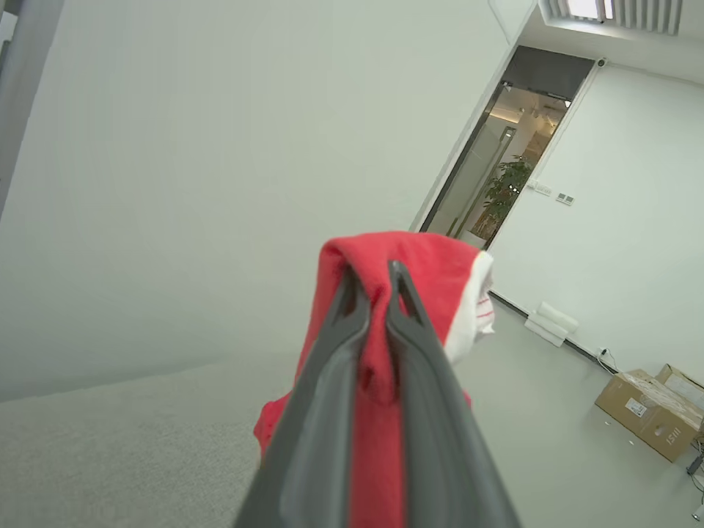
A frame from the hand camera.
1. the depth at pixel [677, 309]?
It's 239.0 cm away.
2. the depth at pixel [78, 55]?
It's 44.7 cm away.
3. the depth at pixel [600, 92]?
It's 282.4 cm away.
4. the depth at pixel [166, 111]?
It's 55.0 cm away.
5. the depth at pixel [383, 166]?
It's 94.1 cm away.
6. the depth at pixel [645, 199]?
It's 253.8 cm away.
